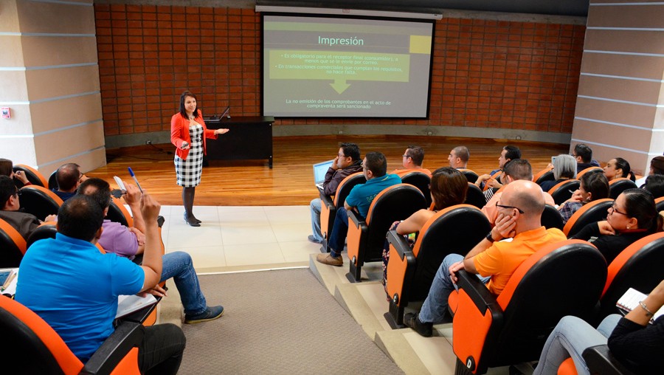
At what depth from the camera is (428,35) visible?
9508 mm

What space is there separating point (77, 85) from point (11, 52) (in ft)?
3.51

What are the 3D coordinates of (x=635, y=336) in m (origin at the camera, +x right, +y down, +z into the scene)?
(0.92, 0.45, 1.65)

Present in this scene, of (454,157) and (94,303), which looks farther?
(454,157)

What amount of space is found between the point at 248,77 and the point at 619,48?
5644mm

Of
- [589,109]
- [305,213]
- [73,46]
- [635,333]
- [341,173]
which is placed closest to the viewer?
[635,333]

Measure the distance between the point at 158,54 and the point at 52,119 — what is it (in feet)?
7.51

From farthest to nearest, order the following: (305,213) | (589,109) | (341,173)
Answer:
(589,109) > (305,213) > (341,173)

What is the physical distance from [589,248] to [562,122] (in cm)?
869

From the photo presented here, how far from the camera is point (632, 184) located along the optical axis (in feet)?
13.2

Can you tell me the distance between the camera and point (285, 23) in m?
8.91

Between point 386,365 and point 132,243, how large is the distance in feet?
4.64

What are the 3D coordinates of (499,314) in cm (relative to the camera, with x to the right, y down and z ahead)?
(66, 50, 213)

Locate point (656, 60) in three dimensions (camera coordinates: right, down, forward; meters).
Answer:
(4.41, -1.73, 7.41)

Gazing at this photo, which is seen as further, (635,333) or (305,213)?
(305,213)

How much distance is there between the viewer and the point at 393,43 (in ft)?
30.9

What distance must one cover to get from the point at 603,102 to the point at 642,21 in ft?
3.97

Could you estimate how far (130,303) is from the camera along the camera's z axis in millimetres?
2217

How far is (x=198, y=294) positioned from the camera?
311cm

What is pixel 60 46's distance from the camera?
21.8 ft

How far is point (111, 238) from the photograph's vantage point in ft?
8.96

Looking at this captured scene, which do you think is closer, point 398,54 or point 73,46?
point 73,46

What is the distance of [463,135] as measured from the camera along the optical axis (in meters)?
10.1
